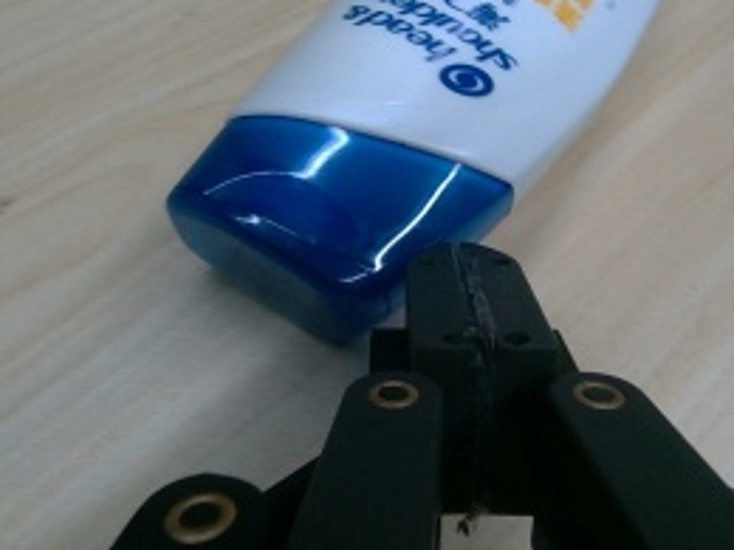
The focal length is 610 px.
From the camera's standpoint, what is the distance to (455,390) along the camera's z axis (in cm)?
7.7

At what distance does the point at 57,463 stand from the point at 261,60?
10.1 cm

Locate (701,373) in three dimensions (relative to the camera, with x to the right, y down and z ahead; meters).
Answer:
(0.070, 0.021, 0.124)

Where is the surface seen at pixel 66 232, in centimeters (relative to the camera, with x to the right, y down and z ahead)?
(-6.4, -0.9, 13.5)

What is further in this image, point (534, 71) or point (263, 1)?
point (263, 1)

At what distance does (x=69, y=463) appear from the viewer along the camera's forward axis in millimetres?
116

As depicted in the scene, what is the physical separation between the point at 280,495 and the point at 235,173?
0.203ft

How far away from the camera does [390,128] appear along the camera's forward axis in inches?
4.37

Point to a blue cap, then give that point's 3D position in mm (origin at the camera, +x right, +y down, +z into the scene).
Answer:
[334, 218], at (-5, -10, 108)

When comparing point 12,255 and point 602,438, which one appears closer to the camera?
point 602,438

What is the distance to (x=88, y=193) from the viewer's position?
0.14 metres

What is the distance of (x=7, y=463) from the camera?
11.6cm

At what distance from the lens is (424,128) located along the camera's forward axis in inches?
4.42

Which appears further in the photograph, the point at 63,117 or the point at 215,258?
the point at 63,117

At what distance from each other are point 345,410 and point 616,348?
3.09 inches

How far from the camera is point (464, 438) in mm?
78

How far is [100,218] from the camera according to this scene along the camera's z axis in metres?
0.14

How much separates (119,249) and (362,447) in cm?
9.0
